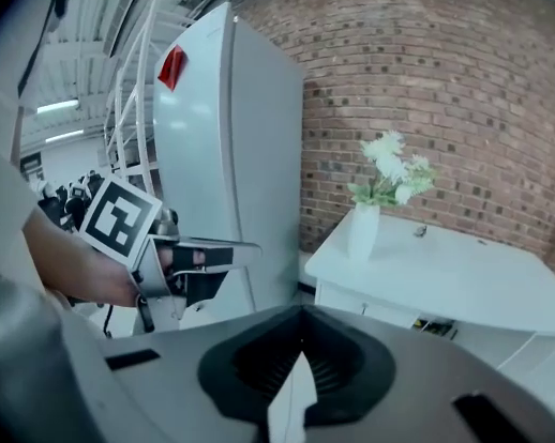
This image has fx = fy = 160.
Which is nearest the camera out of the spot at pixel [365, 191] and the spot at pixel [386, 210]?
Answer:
spot at pixel [365, 191]
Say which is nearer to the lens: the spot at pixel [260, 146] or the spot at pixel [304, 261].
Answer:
spot at pixel [260, 146]
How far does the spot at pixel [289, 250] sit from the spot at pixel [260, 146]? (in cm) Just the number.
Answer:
62.4
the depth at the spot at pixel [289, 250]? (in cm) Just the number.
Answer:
97.7
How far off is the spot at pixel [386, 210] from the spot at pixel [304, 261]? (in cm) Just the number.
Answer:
63.8
